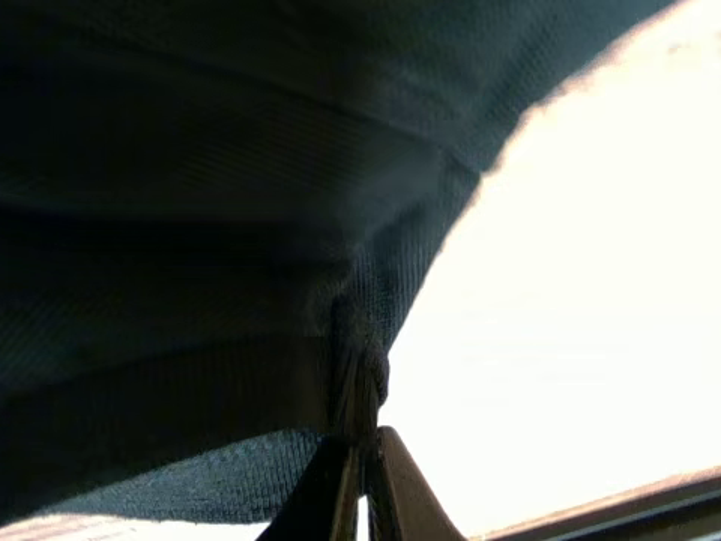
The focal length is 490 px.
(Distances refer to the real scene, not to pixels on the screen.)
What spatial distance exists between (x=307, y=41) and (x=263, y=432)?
75 mm

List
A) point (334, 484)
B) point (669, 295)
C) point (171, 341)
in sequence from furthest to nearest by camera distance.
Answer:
point (669, 295)
point (171, 341)
point (334, 484)

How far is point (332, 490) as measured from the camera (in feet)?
0.215

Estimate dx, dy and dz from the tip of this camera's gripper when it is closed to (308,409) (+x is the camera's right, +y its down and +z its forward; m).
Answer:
(-0.011, -0.005, 0.009)

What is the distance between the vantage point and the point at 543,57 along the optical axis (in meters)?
0.078

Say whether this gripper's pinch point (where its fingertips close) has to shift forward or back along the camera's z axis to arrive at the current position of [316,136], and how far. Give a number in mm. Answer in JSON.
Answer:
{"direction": "back", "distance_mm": 19}

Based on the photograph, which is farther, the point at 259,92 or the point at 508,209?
the point at 508,209

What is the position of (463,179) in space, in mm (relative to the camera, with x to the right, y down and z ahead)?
(19, -17, 89)

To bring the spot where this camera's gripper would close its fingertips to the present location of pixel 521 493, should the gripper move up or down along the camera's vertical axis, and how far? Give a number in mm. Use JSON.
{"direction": "down", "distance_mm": 43}

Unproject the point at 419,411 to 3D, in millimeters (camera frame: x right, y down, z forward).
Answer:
(15, 37, 126)

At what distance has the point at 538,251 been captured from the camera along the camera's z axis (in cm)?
10.4

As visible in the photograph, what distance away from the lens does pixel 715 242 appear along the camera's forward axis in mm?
115

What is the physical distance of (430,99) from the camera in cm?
7.8

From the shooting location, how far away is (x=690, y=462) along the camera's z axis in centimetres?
18.4

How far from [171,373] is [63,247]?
3.1cm

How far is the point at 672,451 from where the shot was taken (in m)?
0.175

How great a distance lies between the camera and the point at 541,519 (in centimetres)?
18.2

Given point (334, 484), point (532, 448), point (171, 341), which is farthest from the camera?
point (532, 448)

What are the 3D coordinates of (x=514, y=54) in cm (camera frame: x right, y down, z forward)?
(2.4, -3.4, 7.6)

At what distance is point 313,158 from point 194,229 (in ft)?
0.076

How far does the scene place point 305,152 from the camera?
0.252 feet

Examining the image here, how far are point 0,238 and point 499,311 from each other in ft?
0.313

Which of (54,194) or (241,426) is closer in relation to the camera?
(54,194)

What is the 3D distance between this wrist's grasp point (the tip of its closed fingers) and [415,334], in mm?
27

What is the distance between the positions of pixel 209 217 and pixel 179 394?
0.038m

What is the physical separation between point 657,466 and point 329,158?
0.179 meters

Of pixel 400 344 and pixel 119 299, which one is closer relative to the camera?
pixel 119 299
